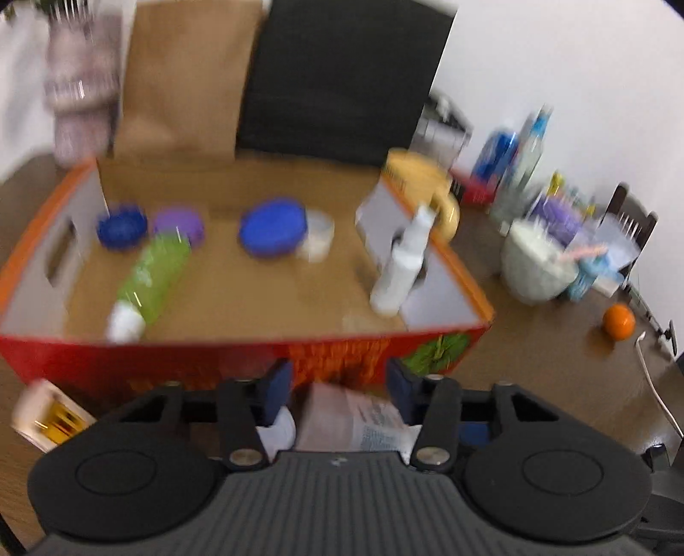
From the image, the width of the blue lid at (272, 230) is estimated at seven centimetres.
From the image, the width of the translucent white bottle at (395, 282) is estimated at three centimetres.
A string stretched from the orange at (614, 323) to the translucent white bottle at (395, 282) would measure forty-two centimetres.
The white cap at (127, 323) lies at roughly sixteen centimetres from the camera.
